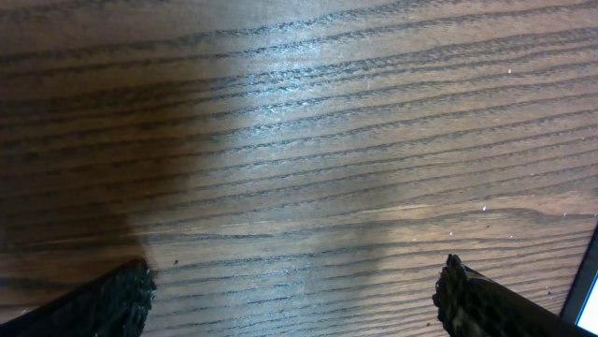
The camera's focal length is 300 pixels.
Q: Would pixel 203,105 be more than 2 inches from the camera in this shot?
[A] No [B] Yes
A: [B] Yes
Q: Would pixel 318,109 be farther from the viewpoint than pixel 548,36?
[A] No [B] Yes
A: [A] No
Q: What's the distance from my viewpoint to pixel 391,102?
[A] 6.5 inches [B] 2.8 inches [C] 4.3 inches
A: [C] 4.3 inches
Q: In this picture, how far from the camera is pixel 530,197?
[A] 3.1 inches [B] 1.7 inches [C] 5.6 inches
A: [C] 5.6 inches
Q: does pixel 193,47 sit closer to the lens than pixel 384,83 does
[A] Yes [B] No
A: [A] Yes
